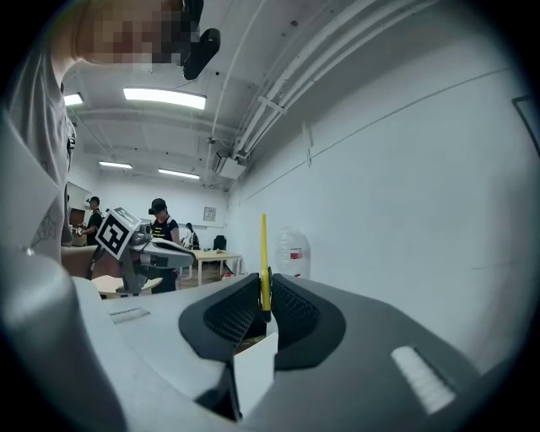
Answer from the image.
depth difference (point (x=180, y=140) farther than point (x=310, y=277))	4.7 ft
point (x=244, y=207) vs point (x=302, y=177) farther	point (x=244, y=207)
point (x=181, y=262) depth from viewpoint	0.7 ft
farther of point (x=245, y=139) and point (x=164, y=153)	point (x=164, y=153)
